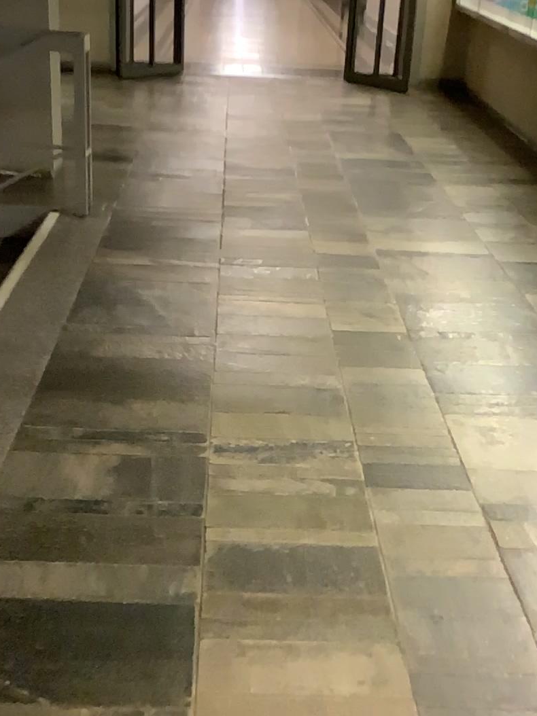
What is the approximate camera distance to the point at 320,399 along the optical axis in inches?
142

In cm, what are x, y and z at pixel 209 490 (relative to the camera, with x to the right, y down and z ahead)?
(-17, 37, 300)

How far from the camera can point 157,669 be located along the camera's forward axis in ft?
7.54

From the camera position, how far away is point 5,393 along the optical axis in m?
3.52

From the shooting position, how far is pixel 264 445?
3.28m

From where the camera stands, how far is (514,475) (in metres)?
3.19

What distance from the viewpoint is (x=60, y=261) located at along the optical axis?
4861 mm

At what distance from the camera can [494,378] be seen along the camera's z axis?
3.86 meters

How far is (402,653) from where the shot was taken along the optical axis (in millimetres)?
2381

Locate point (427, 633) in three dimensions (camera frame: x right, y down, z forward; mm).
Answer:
(362, 625, 2455)

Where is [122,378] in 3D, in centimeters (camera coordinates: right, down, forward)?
(-50, 7, 369)

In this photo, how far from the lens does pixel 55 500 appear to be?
292cm
